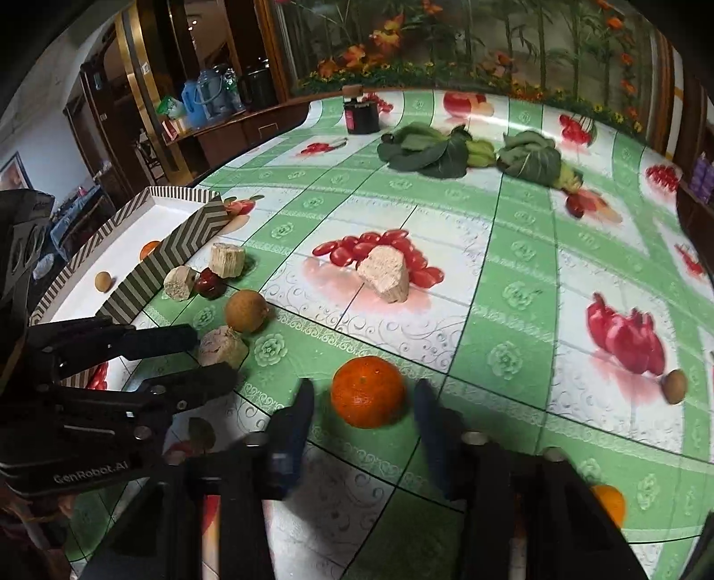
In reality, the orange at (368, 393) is 3.2 centimeters wide.
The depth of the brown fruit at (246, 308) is 15.4 centimeters.
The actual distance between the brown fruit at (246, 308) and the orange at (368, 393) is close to 9.1 centimeters.
